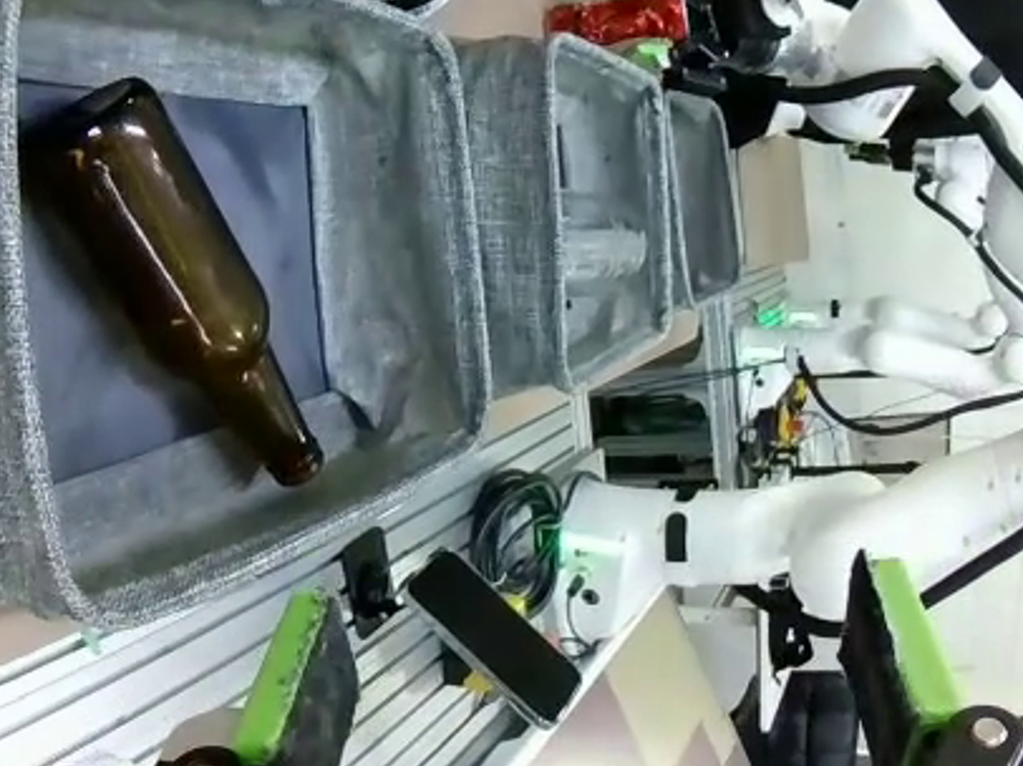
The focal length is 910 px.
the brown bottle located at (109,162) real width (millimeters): 51
